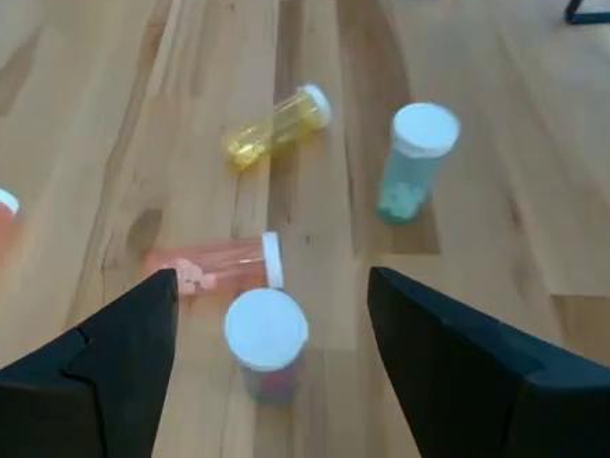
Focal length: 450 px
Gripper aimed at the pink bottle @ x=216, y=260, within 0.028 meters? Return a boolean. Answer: false
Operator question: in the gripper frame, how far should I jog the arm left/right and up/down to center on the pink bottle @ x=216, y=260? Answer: left: 21 millimeters / down: 44 millimeters
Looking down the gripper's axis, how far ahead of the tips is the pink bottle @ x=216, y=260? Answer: 99 millimeters
